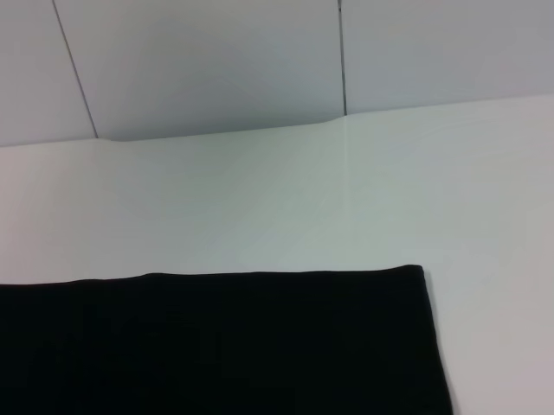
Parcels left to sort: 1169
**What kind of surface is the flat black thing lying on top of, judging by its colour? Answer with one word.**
White

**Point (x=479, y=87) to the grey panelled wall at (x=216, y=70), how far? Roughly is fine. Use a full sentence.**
The straight-line distance between point (x=479, y=87) and the grey panelled wall at (x=216, y=70) is 38 cm.

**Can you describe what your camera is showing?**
A black, cloth-like piece lies across a plain white surface, with pale grey panels divided by thin dark seams behind it.

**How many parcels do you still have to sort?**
1169 parcels

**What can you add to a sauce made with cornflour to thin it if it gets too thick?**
A splash of water or stock

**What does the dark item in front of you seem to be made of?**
It seems to be made of black fabric.

